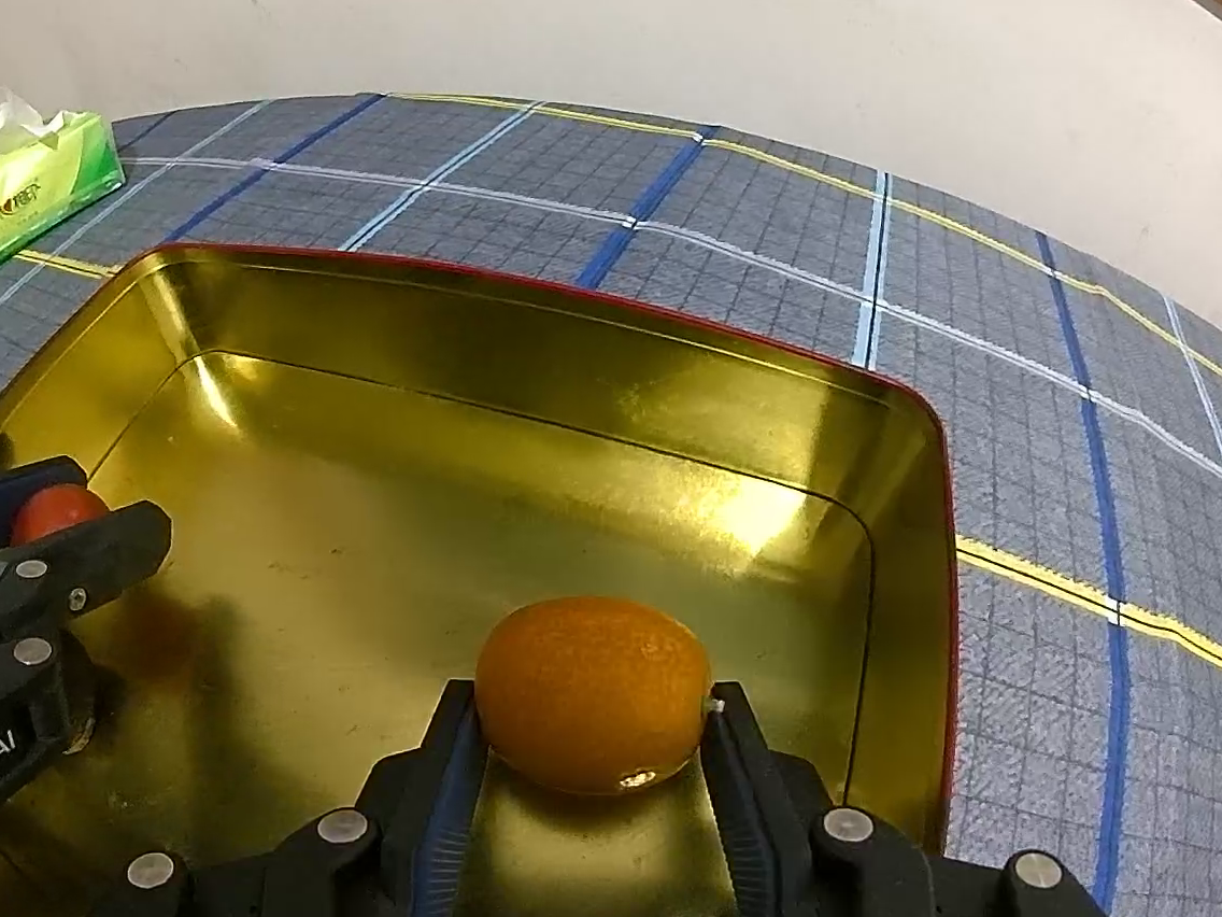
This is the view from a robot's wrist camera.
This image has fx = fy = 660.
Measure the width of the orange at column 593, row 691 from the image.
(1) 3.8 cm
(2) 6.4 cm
1

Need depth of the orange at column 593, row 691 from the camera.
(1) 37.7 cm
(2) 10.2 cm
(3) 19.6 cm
2

